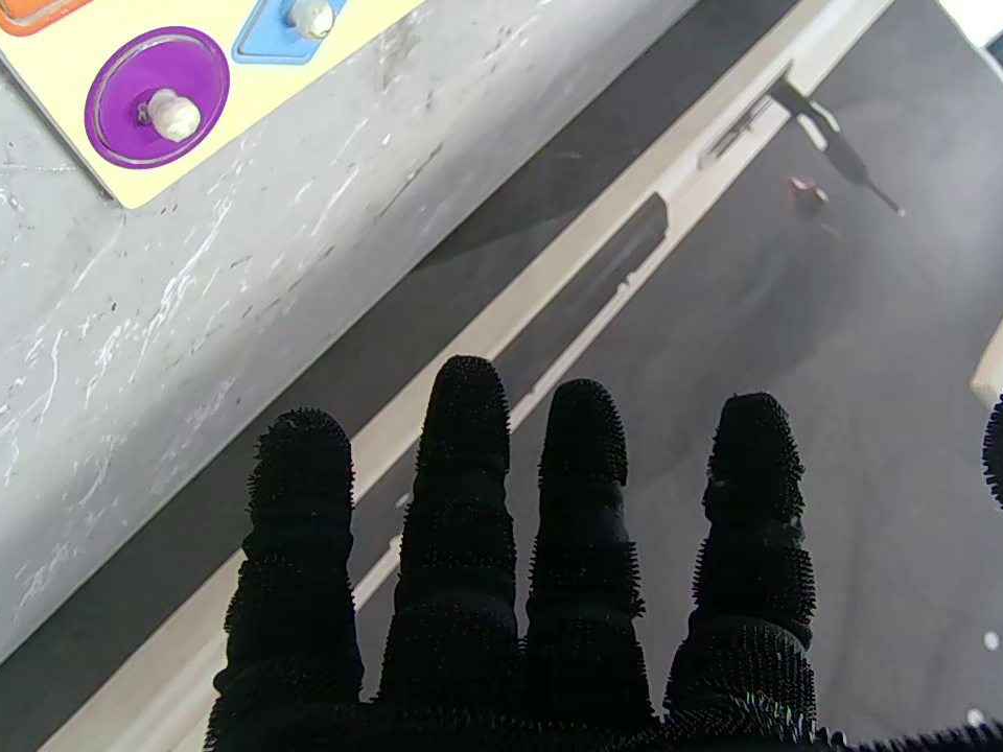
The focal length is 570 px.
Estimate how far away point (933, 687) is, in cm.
64.3
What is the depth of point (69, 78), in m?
0.149
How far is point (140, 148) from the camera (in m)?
0.183
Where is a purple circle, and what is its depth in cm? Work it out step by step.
Location: (155, 100)
Edge pixels: (100, 154), (213, 41)
Apparent size = √((213 − 100)² + (154 − 41)²) = 160 px
Actual size ≈ 4.9 cm
Distance from the camera = focal length × actual size ÷ apparent size = 570 × 4.9 ÷ 160 = 17.5 cm
